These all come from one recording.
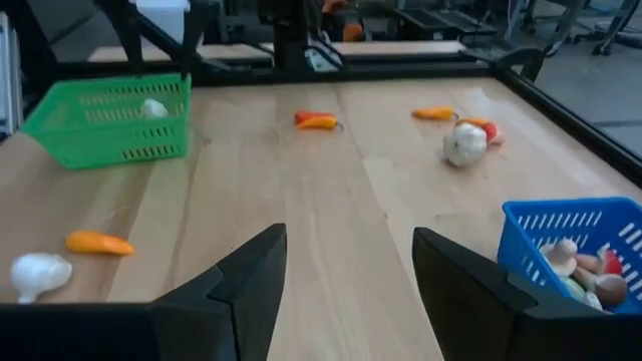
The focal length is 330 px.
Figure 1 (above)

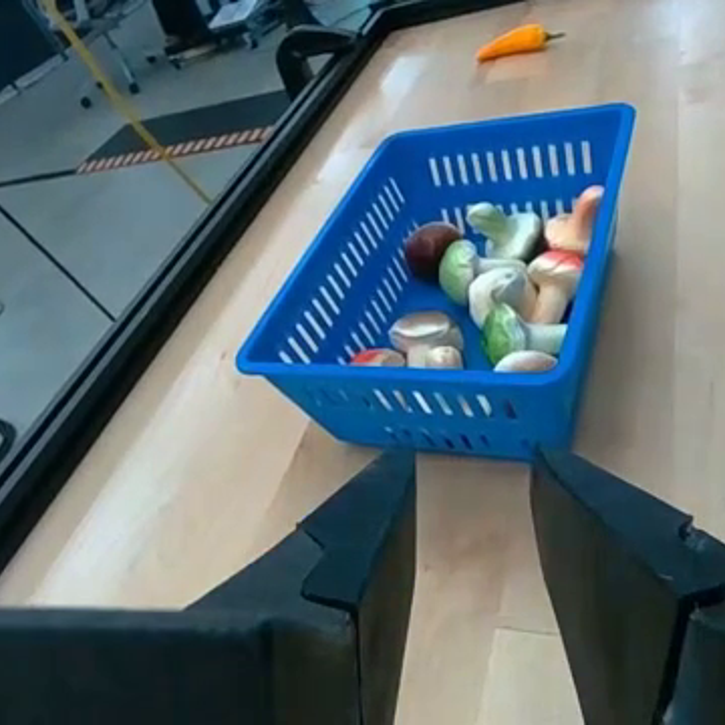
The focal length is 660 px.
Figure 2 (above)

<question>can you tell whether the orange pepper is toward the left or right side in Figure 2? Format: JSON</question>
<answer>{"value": "right"}</answer>
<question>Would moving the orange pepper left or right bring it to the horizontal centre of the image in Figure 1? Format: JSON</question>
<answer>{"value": "right"}</answer>
